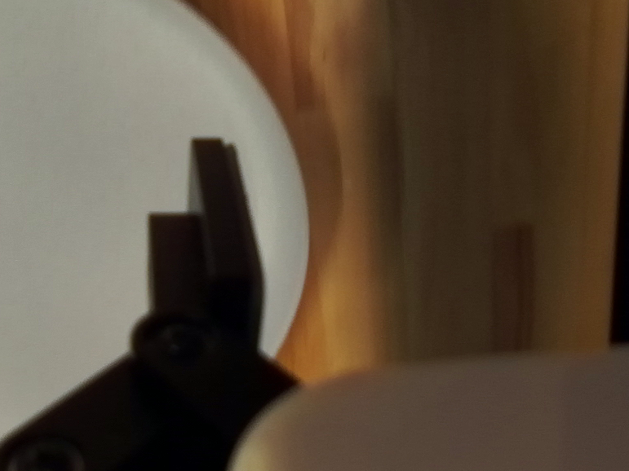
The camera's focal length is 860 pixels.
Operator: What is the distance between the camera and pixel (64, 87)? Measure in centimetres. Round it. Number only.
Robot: 30
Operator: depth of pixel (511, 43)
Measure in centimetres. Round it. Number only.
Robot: 33
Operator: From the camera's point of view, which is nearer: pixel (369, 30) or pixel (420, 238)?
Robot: pixel (369, 30)
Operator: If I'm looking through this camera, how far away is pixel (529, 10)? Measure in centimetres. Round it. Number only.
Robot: 32
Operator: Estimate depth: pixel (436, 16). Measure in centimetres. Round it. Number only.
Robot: 32
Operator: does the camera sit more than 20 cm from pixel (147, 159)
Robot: yep
